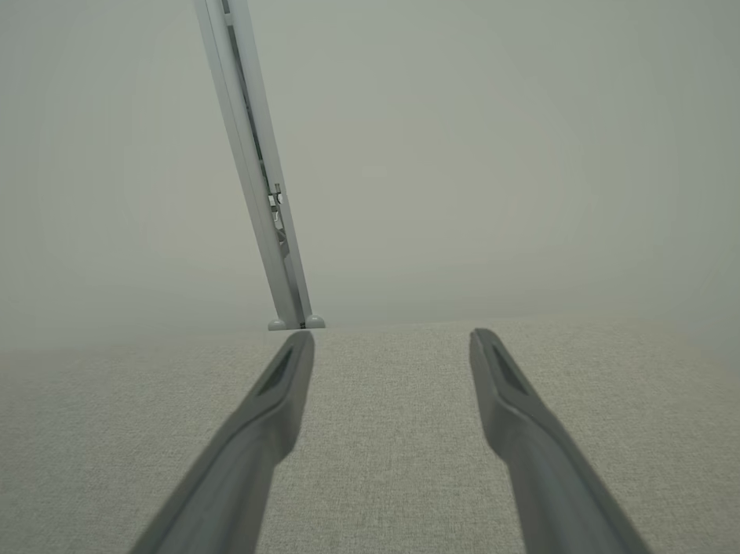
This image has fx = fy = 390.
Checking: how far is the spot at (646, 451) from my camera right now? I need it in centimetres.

24.7 cm

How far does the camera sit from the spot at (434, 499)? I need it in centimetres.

22.8 cm

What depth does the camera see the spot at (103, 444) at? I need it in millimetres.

308 mm

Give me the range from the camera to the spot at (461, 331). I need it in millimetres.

428 mm

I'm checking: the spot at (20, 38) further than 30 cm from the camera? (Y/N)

Y

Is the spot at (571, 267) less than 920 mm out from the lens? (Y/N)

Y

